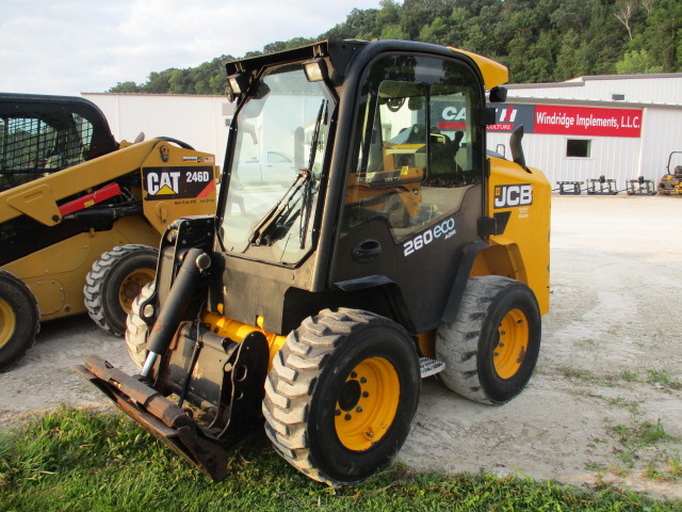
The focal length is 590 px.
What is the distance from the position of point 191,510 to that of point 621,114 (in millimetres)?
24447

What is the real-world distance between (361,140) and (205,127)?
1003 inches

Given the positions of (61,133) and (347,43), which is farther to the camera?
(61,133)

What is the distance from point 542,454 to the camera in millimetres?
3463

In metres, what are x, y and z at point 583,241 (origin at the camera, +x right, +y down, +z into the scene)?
(4.63, -0.27, 11.28)

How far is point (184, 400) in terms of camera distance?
3420 millimetres

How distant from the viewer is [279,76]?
3.39 meters

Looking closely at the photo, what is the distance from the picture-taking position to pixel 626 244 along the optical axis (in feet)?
35.6

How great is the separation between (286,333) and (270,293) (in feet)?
0.77

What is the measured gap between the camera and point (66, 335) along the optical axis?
5.76 meters

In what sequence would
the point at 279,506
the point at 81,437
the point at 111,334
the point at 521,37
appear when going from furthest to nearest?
the point at 521,37 > the point at 111,334 > the point at 81,437 > the point at 279,506

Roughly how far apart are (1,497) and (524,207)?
3918mm

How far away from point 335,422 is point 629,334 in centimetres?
391

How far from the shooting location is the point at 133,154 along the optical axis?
5.98m

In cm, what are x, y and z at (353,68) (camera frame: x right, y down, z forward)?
(6, -96, 304)

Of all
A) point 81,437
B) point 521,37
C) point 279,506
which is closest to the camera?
point 279,506

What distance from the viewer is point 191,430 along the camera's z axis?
2834 mm

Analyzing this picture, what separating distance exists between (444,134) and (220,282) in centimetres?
169

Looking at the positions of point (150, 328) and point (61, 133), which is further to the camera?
point (61, 133)

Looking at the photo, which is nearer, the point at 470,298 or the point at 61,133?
the point at 470,298

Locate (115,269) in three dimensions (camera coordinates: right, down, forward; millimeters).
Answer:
(-2093, 124, 5484)

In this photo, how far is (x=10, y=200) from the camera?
5137 mm

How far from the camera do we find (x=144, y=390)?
3078 mm
